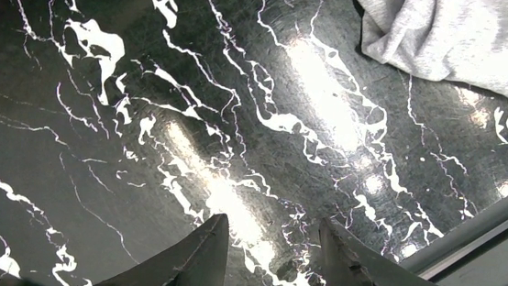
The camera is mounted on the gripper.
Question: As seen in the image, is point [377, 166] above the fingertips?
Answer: Yes.

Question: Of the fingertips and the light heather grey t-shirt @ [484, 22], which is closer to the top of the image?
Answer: The light heather grey t-shirt @ [484, 22].

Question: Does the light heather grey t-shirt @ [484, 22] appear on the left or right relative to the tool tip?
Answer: Right.

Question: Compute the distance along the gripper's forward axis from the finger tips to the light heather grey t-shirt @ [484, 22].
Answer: Roughly 172 millimetres.

